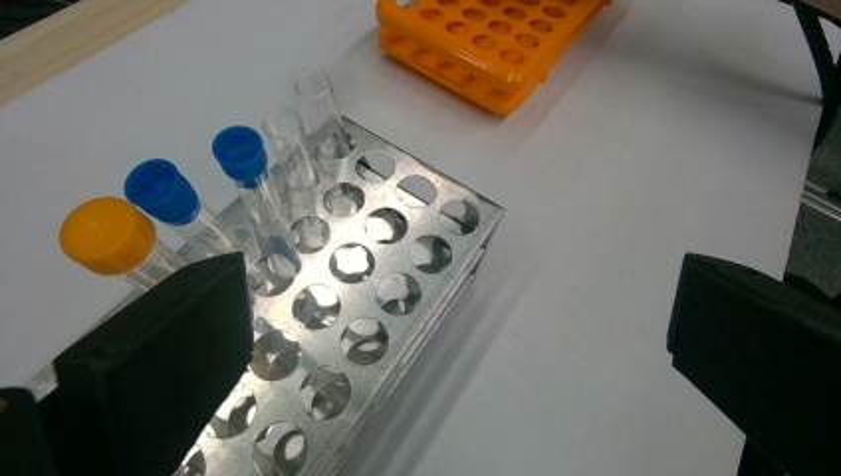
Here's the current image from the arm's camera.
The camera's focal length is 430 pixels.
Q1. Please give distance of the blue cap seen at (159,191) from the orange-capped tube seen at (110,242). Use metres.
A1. ~0.020 metres

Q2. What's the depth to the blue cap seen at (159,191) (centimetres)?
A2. 12.9 centimetres.

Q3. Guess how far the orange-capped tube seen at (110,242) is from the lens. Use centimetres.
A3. About 11.9 centimetres.

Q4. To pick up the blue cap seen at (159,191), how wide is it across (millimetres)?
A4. Maybe 15 millimetres.

